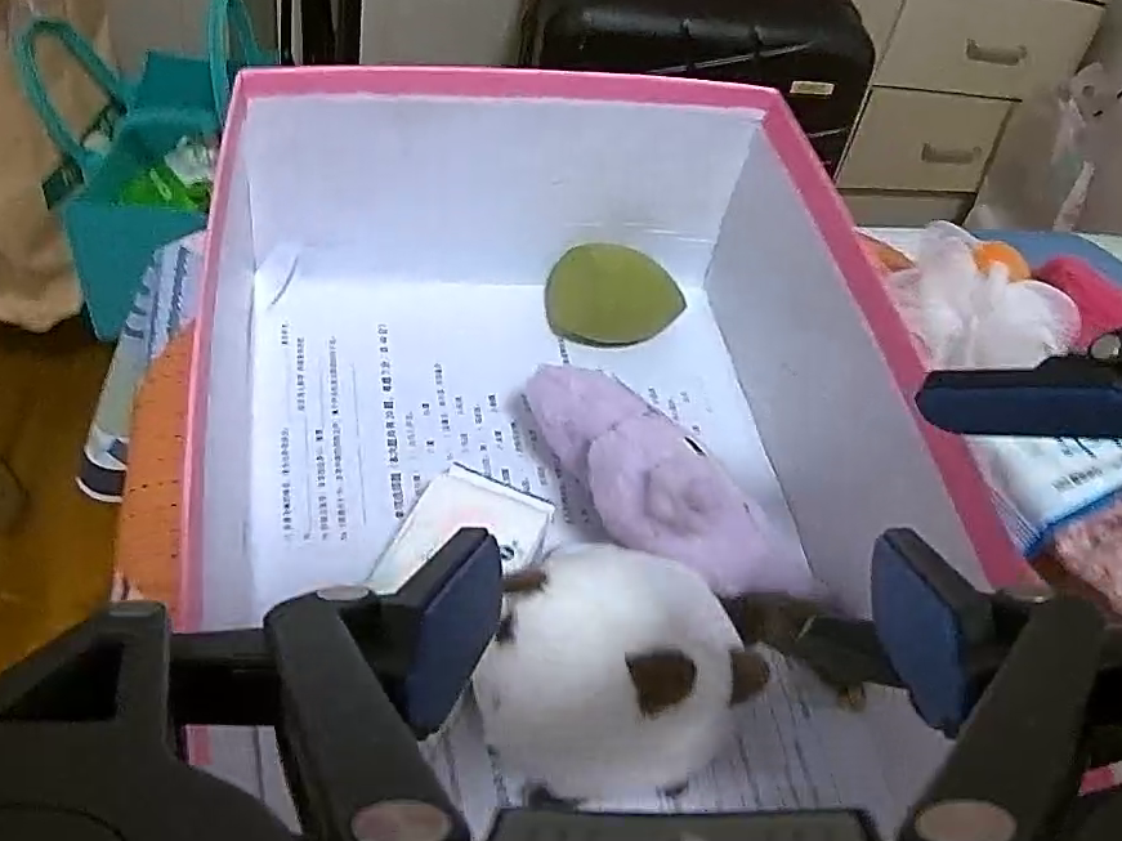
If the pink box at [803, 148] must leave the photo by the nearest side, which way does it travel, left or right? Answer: right
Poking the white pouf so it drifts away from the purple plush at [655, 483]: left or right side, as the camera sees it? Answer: left
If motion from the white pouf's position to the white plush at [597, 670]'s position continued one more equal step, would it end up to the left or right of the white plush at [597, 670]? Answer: left
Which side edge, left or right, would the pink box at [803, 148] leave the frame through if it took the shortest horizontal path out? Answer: right
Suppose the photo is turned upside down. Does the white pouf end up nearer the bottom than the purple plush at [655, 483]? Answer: yes
